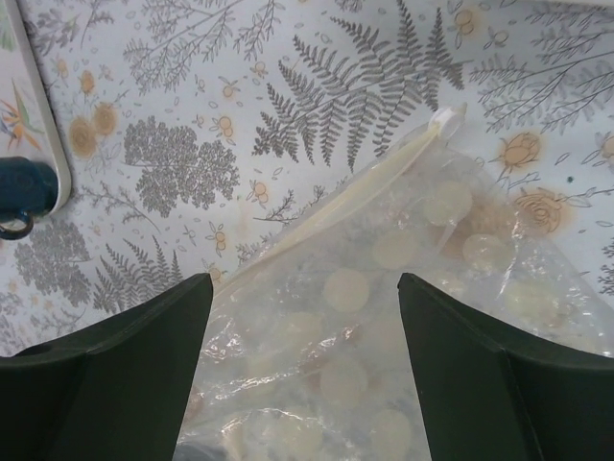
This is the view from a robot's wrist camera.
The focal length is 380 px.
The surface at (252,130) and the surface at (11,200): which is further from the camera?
The surface at (11,200).
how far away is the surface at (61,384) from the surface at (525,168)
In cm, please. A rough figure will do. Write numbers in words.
Twenty-four centimetres.
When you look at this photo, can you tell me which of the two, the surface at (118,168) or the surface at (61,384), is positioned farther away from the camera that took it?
The surface at (118,168).
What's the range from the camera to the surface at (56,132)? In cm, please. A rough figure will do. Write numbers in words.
Thirty-eight centimetres.
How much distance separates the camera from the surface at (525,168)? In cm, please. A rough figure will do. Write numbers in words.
Twenty-two centimetres.
